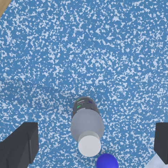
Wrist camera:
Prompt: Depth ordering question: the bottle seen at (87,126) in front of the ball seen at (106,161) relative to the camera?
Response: Yep.

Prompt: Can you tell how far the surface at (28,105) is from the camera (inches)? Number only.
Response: 13.8

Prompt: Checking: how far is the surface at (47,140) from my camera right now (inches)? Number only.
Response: 14.4

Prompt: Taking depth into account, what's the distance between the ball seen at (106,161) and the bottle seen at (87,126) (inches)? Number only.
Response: 6.9

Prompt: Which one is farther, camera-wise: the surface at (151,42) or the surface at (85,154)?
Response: surface at (151,42)

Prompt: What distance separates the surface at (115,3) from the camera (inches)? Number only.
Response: 12.8

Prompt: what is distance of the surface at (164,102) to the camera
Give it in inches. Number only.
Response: 14.2

